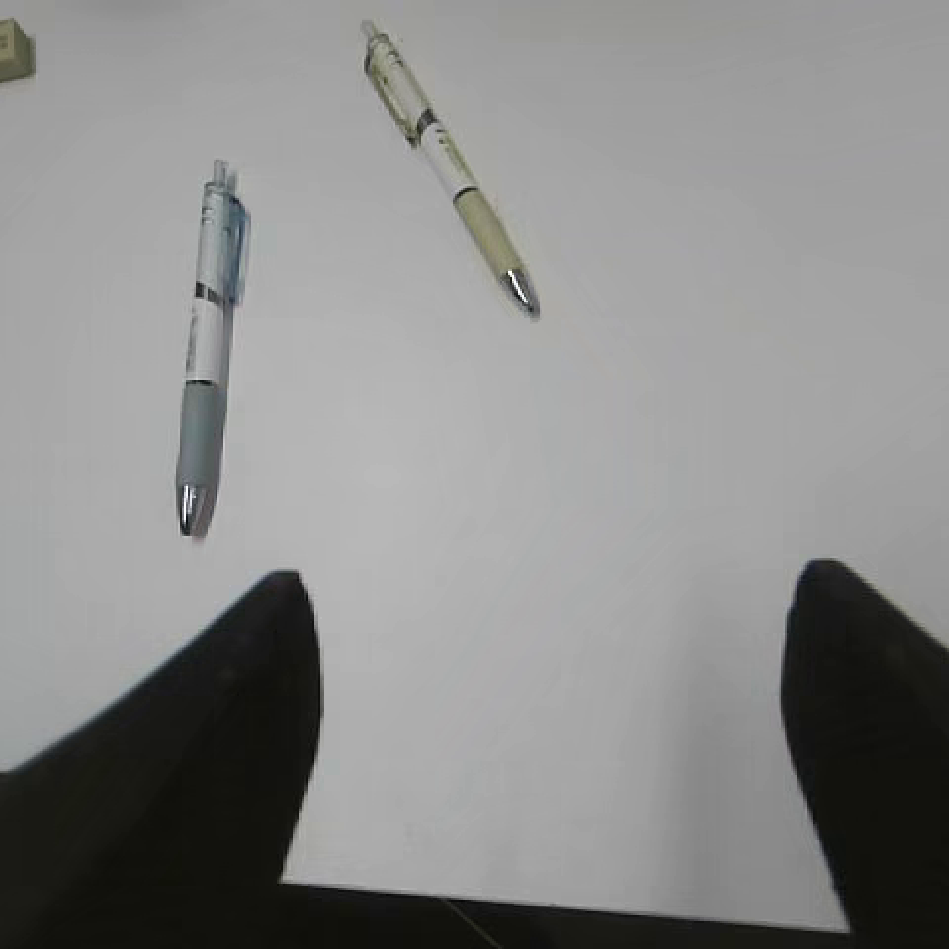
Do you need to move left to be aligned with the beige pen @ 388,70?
yes
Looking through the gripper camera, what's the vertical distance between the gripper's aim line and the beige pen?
up by 4.6 cm
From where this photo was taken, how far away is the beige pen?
roughly 38.4 cm
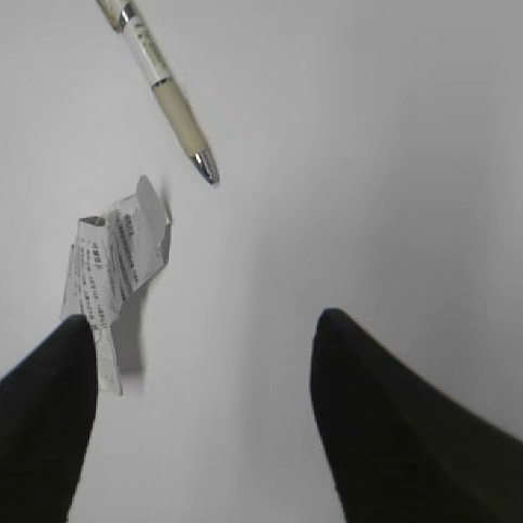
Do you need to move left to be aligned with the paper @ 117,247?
yes
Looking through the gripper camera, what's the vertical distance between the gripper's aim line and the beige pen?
up by 6.5 cm
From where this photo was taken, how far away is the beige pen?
roughly 25.5 cm
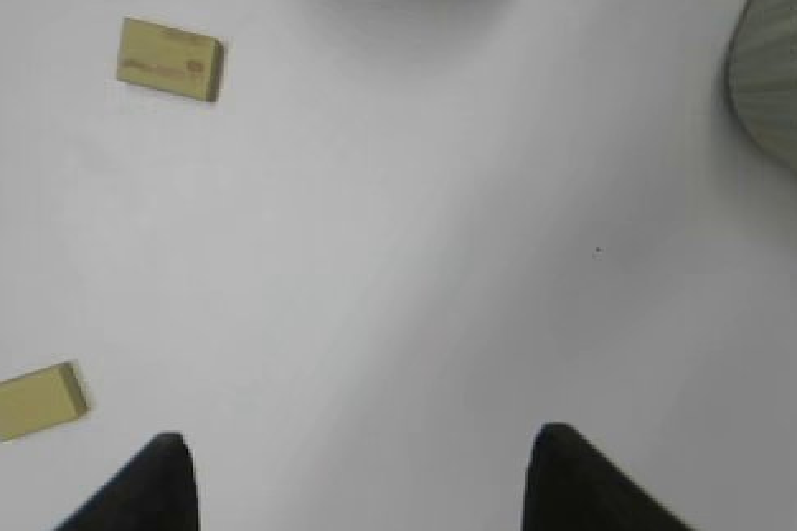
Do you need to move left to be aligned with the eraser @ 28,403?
yes
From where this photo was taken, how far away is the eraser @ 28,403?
roughly 30.9 cm
